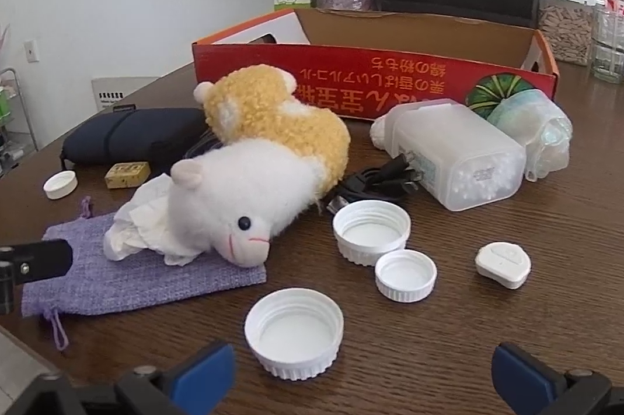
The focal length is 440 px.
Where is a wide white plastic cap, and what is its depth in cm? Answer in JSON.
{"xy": [294, 329], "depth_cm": 18.4}
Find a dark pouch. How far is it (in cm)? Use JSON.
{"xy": [158, 137], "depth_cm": 29.9}
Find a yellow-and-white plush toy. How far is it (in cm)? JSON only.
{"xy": [281, 158], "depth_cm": 22.3}
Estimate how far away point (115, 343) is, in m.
0.186
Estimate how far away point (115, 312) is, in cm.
20.1
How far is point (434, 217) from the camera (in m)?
0.268
